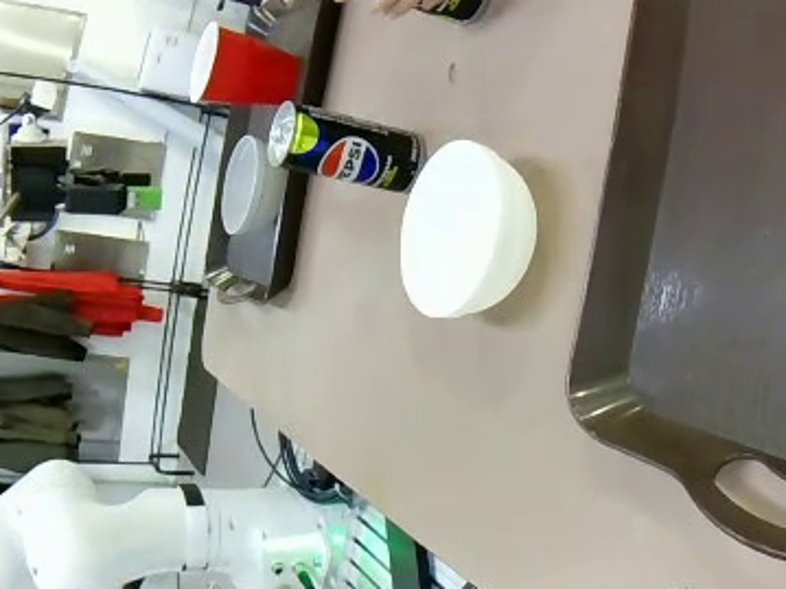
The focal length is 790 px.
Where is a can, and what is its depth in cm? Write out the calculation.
Pixel: (318, 141)
Edges: (338, 177), (352, 120)
Size in the image = √((352 - 338)² + (177 - 120)²) = 59 px
Actual size ≈ 4.6 cm
Depth = focal length × actual size / size in the image = 790 × 4.6 / 59 = 61.6 cm
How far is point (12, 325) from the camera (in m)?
3.586
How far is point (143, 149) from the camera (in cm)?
387.7
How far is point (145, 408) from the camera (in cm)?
426.7
